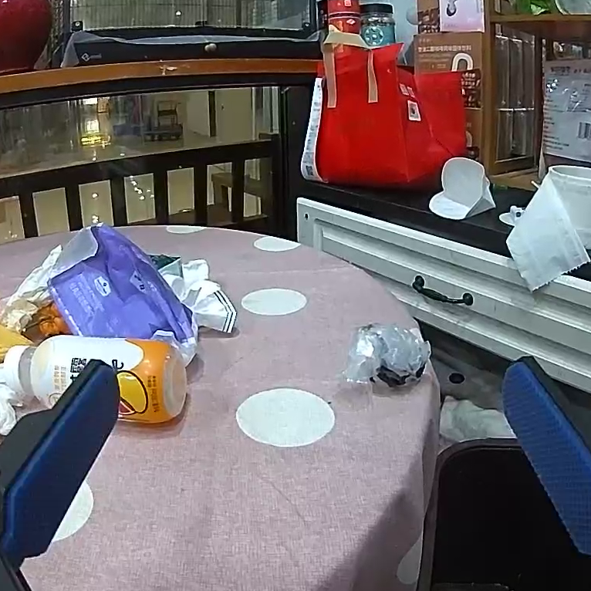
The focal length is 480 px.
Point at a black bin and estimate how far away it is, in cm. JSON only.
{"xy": [506, 582], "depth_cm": 50.9}
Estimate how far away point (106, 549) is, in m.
0.198
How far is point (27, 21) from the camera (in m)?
0.791
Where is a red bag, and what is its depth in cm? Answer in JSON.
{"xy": [386, 126], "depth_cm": 79.4}
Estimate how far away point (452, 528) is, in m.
0.517
